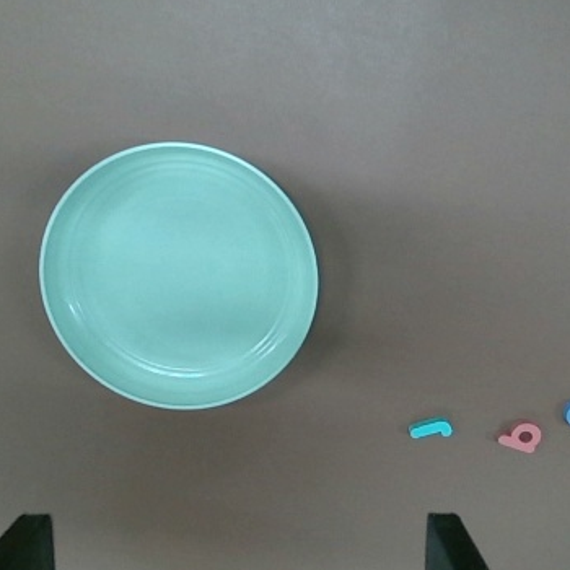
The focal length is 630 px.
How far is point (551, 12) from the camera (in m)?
0.419
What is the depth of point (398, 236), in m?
0.465
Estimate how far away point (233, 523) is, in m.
0.538
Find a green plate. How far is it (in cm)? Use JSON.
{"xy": [176, 272], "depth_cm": 46.8}
